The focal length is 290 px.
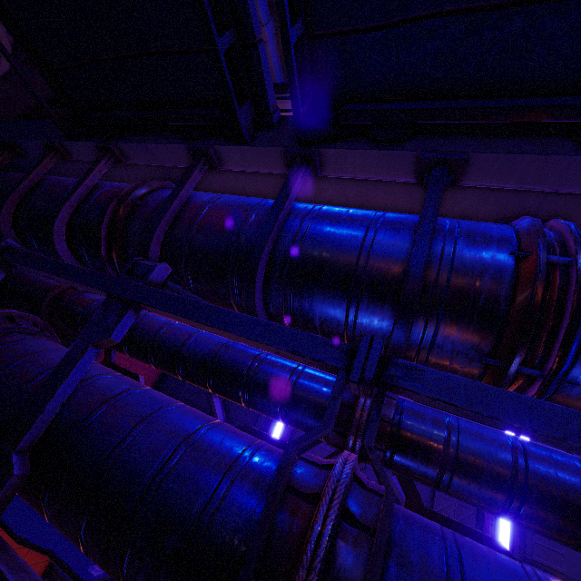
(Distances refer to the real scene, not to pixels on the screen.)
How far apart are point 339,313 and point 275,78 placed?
30.4 metres

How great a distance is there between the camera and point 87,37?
3836 mm

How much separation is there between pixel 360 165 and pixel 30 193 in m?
5.62

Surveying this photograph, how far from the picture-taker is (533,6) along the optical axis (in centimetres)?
218

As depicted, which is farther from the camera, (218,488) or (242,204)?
(242,204)

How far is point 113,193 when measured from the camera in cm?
443

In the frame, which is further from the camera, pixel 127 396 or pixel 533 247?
pixel 127 396

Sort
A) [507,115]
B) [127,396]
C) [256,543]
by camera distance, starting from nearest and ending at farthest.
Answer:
[256,543]
[507,115]
[127,396]

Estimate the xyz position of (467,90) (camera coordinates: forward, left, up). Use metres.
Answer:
(2.69, -1.64, 1.86)

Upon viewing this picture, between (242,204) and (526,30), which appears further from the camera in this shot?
(242,204)

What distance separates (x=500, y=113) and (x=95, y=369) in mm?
4899

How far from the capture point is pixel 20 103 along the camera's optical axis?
7.65 m

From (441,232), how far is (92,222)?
183 inches

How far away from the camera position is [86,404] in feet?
9.23

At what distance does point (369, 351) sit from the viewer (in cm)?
201

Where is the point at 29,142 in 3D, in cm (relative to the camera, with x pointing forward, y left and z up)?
(562, 505, 285)

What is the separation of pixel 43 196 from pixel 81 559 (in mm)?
6011

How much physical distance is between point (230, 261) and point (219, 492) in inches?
86.6

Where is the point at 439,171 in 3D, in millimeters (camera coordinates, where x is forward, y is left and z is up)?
(2787, -1433, 1145)

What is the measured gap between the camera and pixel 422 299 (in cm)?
257

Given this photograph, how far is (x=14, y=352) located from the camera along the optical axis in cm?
346

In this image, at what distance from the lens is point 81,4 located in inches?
138

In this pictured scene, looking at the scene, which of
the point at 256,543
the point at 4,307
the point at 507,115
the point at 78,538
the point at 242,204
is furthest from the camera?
the point at 4,307
